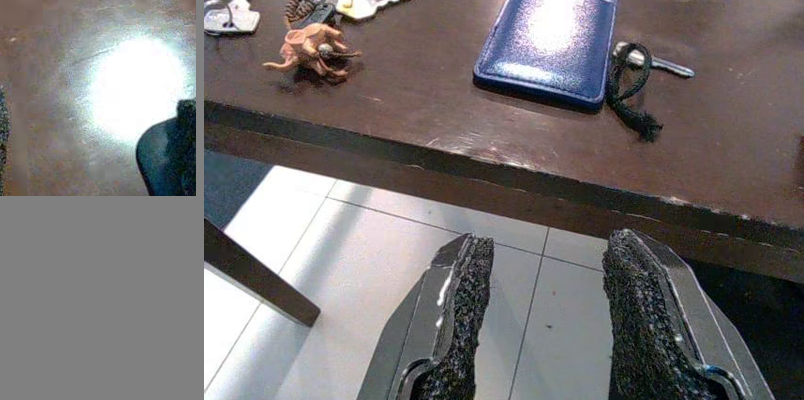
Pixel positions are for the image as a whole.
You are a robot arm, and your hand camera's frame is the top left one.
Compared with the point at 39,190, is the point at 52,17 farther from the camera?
Yes
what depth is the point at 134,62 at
12.9 centimeters
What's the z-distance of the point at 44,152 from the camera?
11.1 centimeters
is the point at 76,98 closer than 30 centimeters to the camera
Yes
